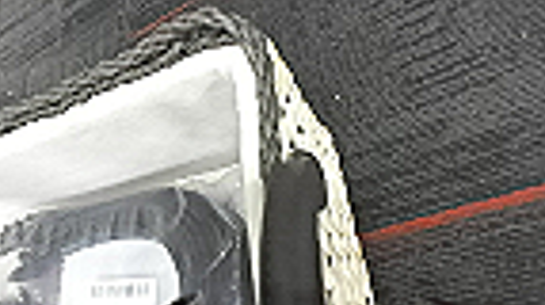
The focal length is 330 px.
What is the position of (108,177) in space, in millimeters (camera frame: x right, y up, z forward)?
(-129, -19, 255)

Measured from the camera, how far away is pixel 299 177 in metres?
0.123

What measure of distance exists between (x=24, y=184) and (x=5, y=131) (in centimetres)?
6.9

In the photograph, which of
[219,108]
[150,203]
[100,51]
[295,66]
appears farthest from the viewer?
[100,51]

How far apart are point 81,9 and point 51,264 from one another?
15.72 inches

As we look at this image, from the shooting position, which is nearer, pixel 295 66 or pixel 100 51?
pixel 295 66

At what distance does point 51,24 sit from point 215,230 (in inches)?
19.99

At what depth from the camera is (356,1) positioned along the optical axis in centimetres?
32.2

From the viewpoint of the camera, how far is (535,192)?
232 millimetres

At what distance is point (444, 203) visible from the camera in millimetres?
251

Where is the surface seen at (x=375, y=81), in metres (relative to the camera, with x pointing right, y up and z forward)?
(0.090, 0.062, 0.295)

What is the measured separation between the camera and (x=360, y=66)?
30.4cm

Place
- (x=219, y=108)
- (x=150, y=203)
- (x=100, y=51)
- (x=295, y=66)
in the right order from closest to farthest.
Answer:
(x=219, y=108) < (x=150, y=203) < (x=295, y=66) < (x=100, y=51)

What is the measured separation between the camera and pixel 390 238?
258mm

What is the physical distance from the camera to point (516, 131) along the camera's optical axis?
24.5 centimetres

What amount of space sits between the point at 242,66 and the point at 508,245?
21.8cm

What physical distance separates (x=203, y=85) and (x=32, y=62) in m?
0.507

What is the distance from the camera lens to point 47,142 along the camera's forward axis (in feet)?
0.637

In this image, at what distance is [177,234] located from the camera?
23.2 cm

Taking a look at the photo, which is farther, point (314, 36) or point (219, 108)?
point (314, 36)

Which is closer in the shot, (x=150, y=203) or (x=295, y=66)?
(x=150, y=203)

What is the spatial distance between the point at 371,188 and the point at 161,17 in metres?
0.339

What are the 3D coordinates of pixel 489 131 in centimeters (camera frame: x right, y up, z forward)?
(16.0, 1.5, 25.2)
